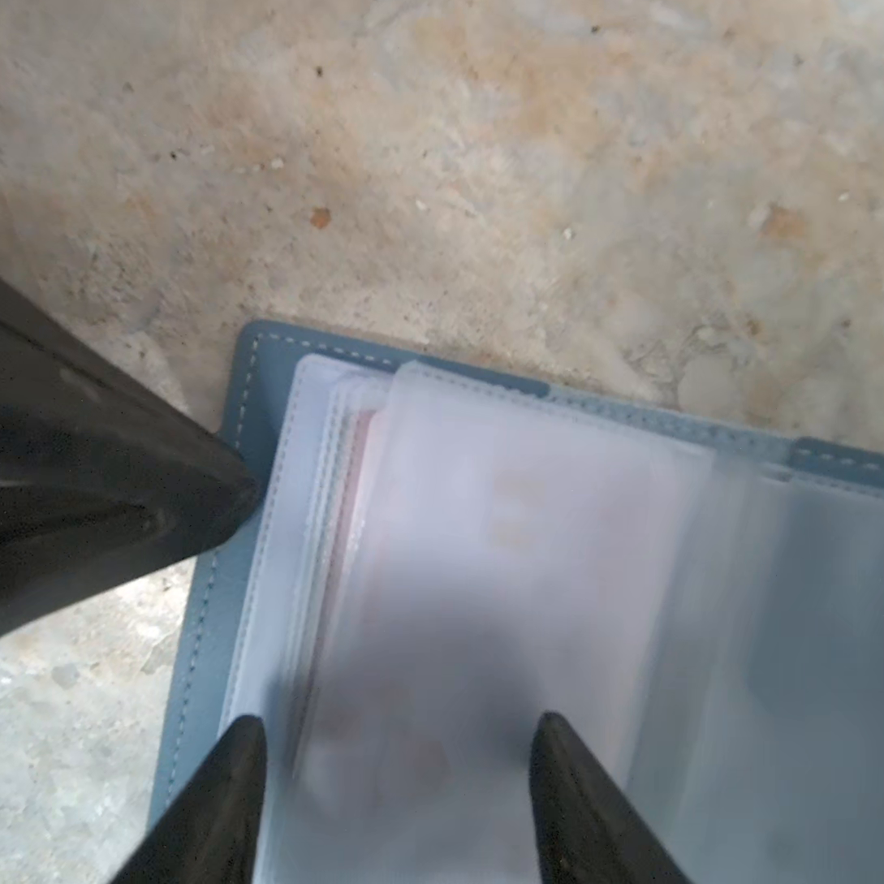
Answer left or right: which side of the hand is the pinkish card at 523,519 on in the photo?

Right

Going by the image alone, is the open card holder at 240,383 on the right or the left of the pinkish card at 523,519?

Left

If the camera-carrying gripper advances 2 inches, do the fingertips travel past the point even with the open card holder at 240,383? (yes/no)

Yes

